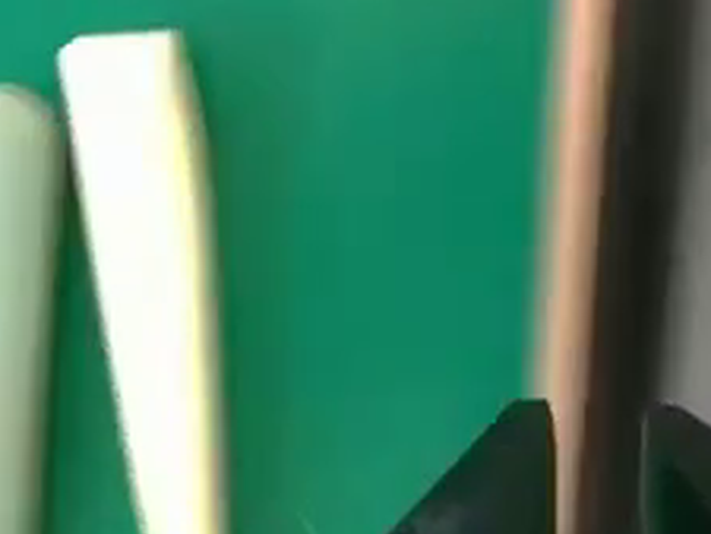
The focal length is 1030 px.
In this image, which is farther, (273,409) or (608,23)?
(273,409)

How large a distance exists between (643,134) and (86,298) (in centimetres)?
11.3

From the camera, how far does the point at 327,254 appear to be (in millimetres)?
203

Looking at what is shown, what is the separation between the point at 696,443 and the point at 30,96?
153mm

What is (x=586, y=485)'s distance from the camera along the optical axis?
205 millimetres

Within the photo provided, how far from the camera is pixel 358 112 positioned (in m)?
0.197

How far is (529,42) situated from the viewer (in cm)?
19.2

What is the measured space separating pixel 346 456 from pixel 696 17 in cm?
11.1

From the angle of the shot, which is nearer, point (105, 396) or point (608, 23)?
point (608, 23)

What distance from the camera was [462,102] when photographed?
19.5 centimetres

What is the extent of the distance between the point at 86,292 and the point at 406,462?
7.1cm

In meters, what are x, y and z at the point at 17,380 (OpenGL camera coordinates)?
(-0.064, -0.022, -0.210)

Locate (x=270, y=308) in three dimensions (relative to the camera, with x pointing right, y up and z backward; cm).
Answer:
(-1.6, -0.8, -20.6)

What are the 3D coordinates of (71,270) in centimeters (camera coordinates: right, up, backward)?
(-5.4, -0.1, -21.0)

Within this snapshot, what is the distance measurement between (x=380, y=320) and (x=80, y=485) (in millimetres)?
70

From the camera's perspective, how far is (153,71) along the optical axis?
19.7 centimetres

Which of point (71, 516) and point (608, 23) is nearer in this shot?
point (608, 23)

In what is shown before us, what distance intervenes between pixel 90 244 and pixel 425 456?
3.06 inches

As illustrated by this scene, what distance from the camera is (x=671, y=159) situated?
19.3 cm

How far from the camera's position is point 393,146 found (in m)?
0.198

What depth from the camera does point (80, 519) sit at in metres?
0.219
